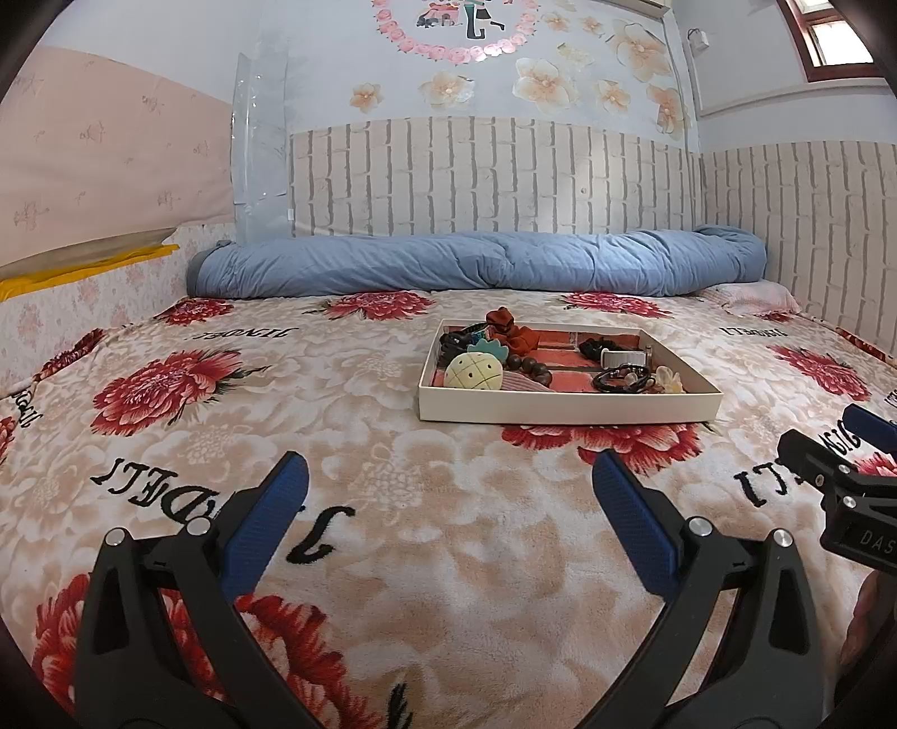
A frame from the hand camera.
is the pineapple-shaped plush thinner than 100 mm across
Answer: Yep.
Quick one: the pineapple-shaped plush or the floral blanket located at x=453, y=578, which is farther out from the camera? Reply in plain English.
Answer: Farther: the pineapple-shaped plush
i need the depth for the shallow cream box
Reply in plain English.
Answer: Roughly 315 mm.
